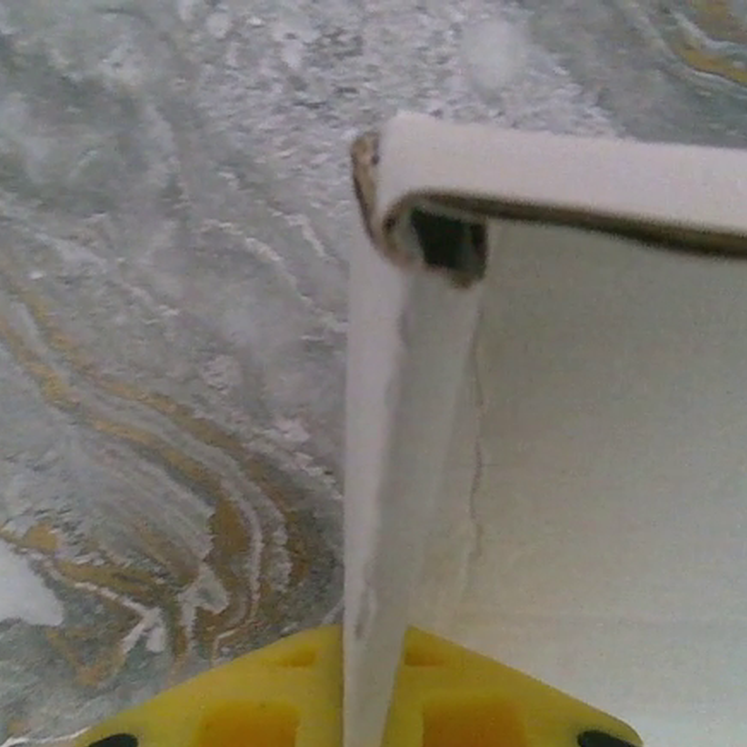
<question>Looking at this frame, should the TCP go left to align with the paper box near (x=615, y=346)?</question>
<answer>no</answer>
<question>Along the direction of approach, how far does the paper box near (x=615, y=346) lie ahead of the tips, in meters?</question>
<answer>about 0.040 meters</answer>
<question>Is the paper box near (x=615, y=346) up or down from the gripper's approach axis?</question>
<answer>up</answer>
